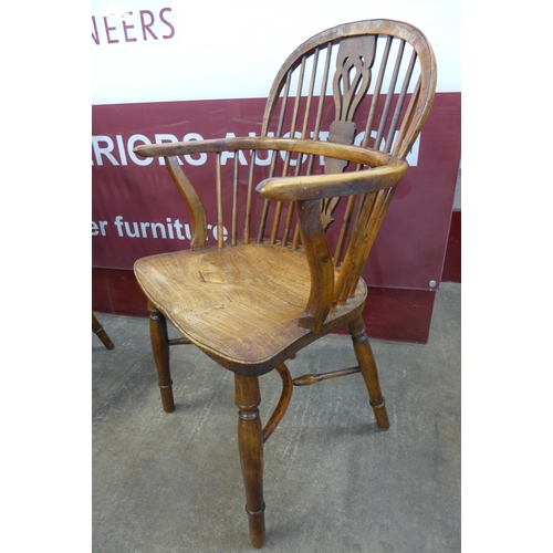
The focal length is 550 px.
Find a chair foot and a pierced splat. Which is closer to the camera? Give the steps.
Chair foot: at (250, 454), depth ≈ 119.0 cm
Pierced splat: at (347, 102), depth ≈ 139.0 cm
Compare the depths: 119.0 < 139.0
Closer to the camera: chair foot
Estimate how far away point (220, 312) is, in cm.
123.2
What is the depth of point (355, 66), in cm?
137.1
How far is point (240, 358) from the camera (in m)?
1.088
